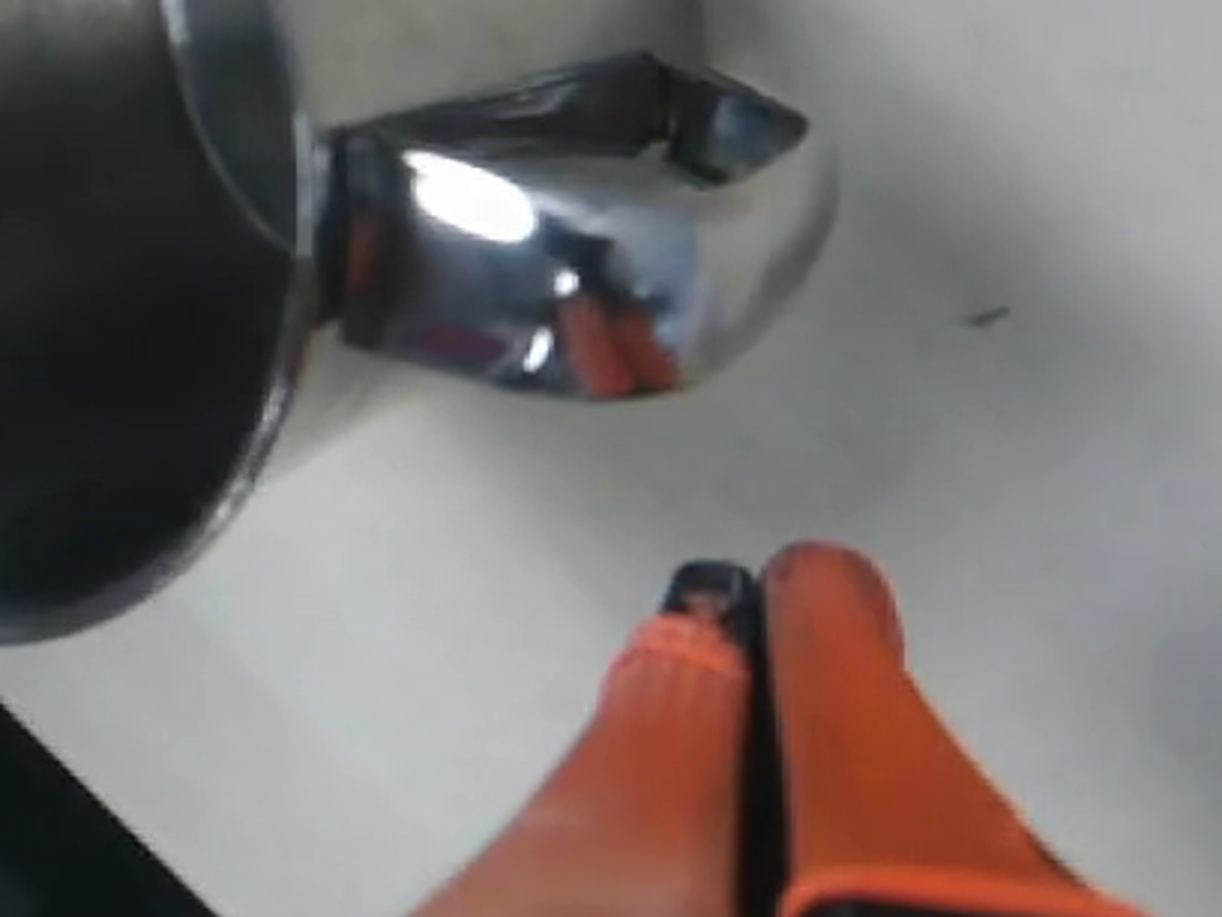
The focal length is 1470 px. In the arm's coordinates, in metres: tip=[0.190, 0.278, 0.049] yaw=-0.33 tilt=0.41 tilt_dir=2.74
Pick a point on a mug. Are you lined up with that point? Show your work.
Mug: pixel (178, 67)
Where the gripper would land: (964, 400)
Gap right in the picture ≈ -0.103 m
Gap up in the picture ≈ 0.030 m
Picture right, in the arm's axes = (cos(yaw), sin(yaw)) = (cos(-0.33), sin(-0.33)) = (0.946, -0.324)
Picture up, in the arm's axes = (-sin(yaw), cos(yaw)) = (0.324, 0.946)
Move = gap right * picture right + gap up * picture up = -0.103 * (0.946, -0.324) + 0.030 * (0.324, 0.946) = (-0.088, 0.062) m
New position = tip + move = (0.190, 0.278) + (-0.088, 0.062) = (0.102, 0.340) m
Length of the move = sqrt((-0.088)^2 + 0.062^2) = 0.108 m
Lined up (within 0.02 m)? 0.108 >= 0.02, so no
